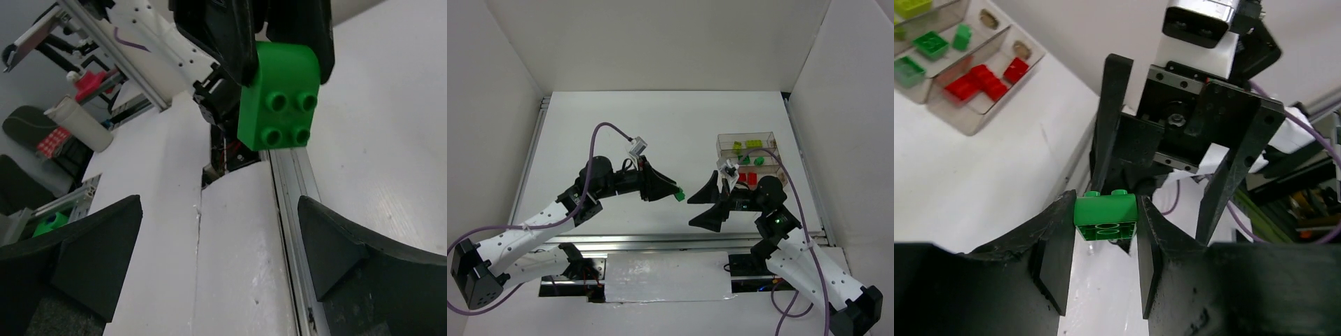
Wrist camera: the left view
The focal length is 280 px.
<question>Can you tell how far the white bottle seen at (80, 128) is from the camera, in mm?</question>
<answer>824</answer>
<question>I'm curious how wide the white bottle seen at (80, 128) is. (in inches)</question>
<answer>3.1</answer>
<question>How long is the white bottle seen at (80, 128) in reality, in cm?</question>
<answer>18.5</answer>
